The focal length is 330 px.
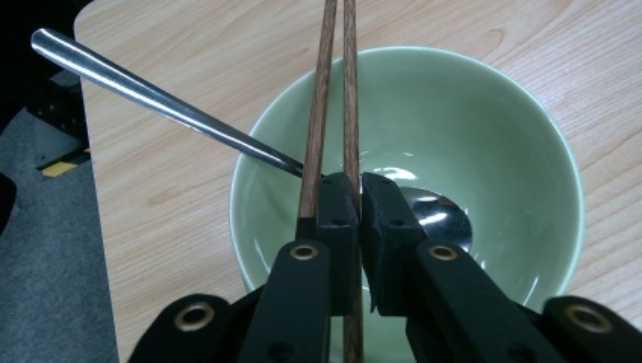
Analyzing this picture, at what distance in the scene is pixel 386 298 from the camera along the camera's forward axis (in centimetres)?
8.0

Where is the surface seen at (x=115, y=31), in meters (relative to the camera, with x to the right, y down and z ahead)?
(-0.183, -0.135, 0.290)

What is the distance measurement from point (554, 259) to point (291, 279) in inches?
3.46

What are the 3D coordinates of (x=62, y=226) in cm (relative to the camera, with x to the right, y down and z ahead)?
(-81.4, 13.9, 102.6)

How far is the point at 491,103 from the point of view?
0.426 ft

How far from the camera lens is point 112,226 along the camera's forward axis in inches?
8.54

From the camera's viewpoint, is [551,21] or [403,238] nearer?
[403,238]

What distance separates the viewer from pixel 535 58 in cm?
20.1

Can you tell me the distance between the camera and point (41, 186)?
1.106 meters

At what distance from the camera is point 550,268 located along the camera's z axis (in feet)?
0.334

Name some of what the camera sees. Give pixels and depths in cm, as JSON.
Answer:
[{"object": "round green ceramic bowl", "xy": [491, 114], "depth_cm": 13.2}, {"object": "steel spoon", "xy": [153, 94], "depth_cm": 11.8}]

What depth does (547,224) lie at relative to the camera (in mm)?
112

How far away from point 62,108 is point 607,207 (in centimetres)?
136.1

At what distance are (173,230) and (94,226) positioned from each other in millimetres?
997

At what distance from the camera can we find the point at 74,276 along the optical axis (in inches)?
37.56

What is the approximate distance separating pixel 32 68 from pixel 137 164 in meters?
1.071

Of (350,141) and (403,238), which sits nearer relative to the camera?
(403,238)

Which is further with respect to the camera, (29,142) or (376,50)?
(29,142)
